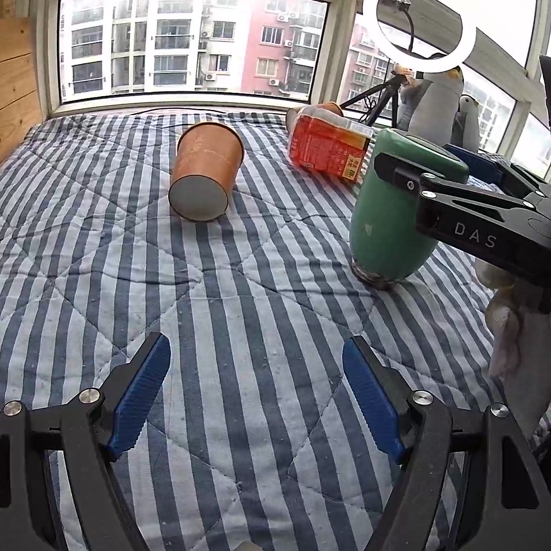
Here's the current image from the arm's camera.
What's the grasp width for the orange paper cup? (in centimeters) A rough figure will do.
approximately 6cm

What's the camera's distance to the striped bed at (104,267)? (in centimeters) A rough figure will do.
approximately 20cm

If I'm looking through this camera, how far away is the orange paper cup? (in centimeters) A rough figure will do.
approximately 23cm

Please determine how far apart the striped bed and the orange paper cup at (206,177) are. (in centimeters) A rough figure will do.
approximately 11cm

